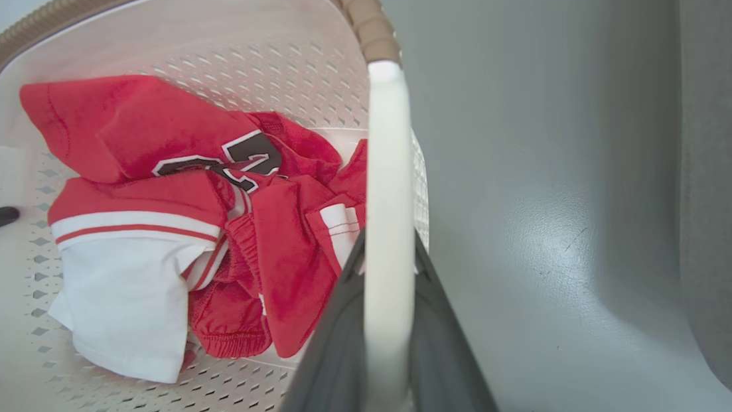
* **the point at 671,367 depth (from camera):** 196 millimeters
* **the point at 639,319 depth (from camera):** 202 millimeters
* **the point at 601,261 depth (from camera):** 211 millimeters
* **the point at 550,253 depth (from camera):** 221 millimeters
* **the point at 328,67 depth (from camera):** 160 millimeters
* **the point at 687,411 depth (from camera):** 193 millimeters
